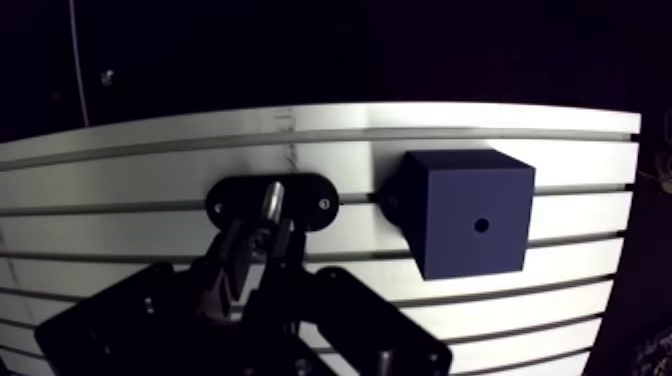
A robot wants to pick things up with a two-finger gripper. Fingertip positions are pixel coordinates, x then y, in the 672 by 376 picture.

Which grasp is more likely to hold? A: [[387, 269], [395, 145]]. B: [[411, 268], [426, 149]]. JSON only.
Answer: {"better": "B", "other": "slips"}

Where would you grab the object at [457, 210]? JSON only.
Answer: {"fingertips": [[412, 269], [427, 147]]}

